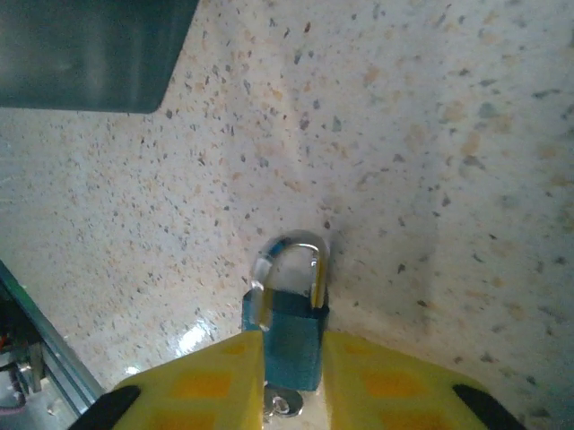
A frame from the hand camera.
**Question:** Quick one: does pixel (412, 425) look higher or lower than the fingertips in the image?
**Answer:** lower

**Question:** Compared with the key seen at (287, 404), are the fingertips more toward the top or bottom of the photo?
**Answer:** top

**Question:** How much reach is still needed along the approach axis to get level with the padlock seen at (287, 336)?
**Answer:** 5 mm

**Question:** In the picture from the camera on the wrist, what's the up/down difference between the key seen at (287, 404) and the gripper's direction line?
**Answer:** 26 mm down

